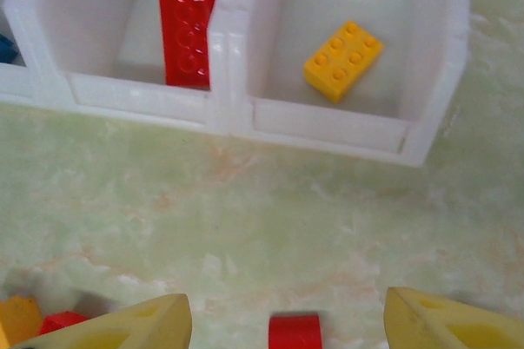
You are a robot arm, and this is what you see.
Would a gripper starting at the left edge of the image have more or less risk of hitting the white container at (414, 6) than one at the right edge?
less
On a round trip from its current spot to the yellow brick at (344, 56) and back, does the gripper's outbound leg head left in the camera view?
no
